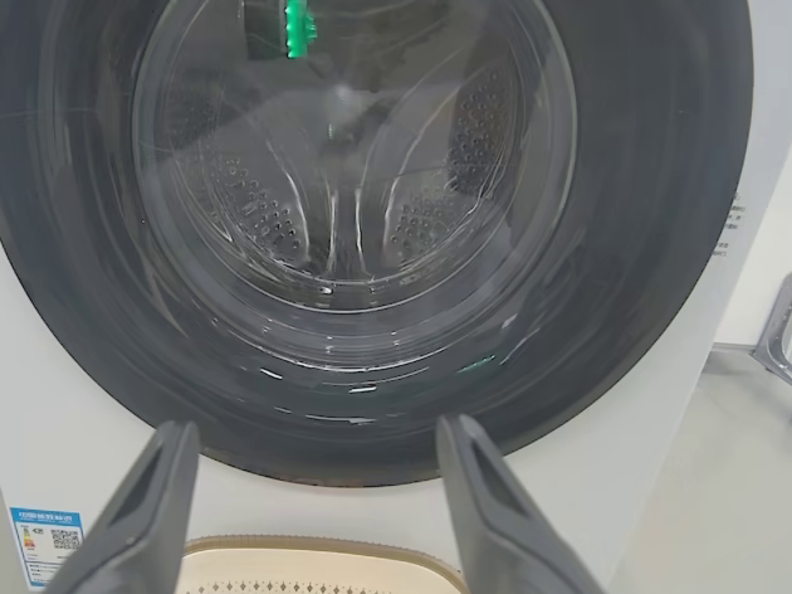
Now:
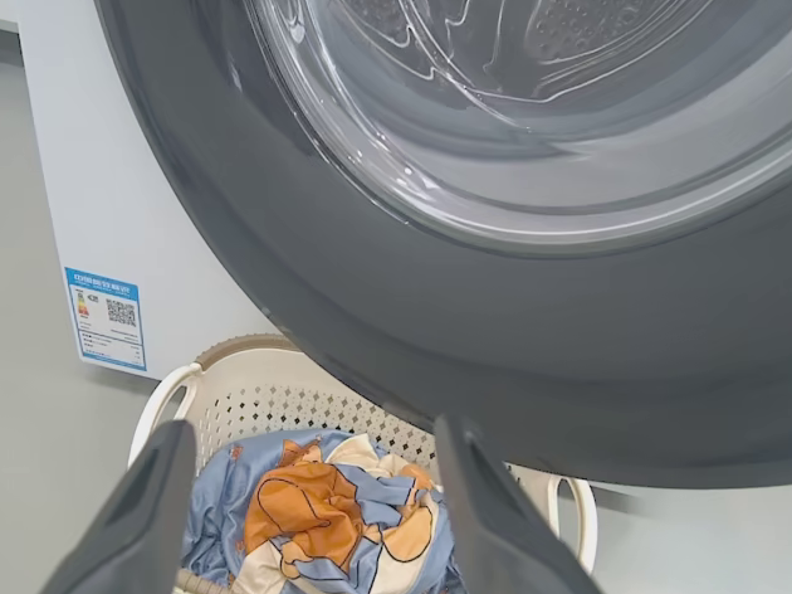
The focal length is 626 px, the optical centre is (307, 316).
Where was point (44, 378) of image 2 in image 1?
out of view
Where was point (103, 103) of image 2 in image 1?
[35, 364]
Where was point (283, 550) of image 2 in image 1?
out of view
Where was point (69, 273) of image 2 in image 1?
[14, 512]
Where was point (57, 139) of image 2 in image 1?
out of view
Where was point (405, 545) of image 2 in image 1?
out of view
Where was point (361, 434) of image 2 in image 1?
out of view
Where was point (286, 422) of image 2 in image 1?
out of view
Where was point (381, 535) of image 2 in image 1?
out of view
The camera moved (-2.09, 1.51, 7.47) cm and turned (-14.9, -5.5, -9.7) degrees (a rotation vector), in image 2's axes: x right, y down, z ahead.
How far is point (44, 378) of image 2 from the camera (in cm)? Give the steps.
Match in image 1: out of view, so can't triangulate
Estimated depth ≈ 52.2 cm
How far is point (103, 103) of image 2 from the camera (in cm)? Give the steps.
Match in image 1: (35, 364)
Lens distortion: small
Without the rotation = (35, 364) rotated by (14.9, 5.5, 9.7) degrees = (108, 160)
Disparity in y = 160 - 103 = 57 px
Pixels from centre = 160 - 316 = -156 px
Depth = (focal length × move down - pixels from centre × move ahead) / disparity = (626 × 1.51 - (-156) × 7.47) / 57 = (945.26 - (-1165.32)) / 57 = 2110.58 / 57 = 37.0 cm
